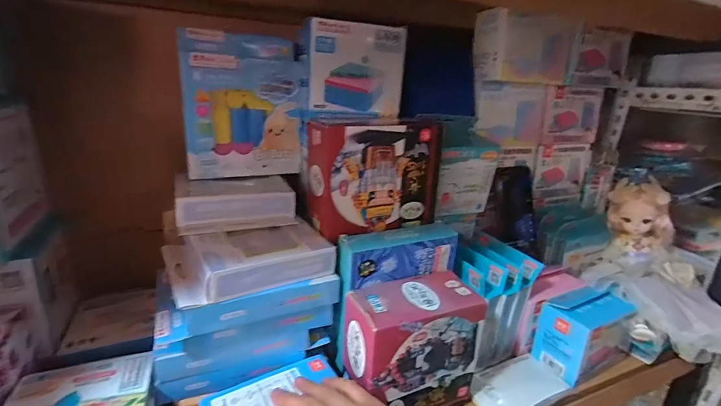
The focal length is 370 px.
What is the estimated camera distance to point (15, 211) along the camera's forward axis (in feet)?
1.302

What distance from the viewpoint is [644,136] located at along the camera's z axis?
113.4 cm

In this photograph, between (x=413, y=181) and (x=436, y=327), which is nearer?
(x=436, y=327)

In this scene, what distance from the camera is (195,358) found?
0.379 meters

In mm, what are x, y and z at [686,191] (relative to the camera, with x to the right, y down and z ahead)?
(756, -26, 851)

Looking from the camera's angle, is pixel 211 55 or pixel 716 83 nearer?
pixel 211 55

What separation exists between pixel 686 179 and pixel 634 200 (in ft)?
1.268

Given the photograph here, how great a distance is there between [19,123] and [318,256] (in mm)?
375

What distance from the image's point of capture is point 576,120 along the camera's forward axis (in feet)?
2.061

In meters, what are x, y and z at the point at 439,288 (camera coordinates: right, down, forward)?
(0.089, 0.097, 0.417)

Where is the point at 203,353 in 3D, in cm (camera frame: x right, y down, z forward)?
(-16.2, 15.6, 38.0)

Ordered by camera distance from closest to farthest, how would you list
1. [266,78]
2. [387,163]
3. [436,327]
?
1. [436,327]
2. [387,163]
3. [266,78]

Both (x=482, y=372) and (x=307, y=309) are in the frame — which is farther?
(x=482, y=372)

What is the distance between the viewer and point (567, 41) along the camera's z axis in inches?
20.95

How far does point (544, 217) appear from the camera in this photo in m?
0.621

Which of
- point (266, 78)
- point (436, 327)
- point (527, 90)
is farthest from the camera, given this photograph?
point (527, 90)

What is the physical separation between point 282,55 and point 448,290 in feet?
1.268

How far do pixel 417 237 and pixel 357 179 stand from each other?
0.098m

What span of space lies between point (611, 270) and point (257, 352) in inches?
20.37

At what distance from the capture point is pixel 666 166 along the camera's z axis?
2.760 ft

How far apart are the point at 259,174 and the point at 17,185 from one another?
26.4 centimetres

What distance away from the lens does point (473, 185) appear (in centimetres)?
52.0

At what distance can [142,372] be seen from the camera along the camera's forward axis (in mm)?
377
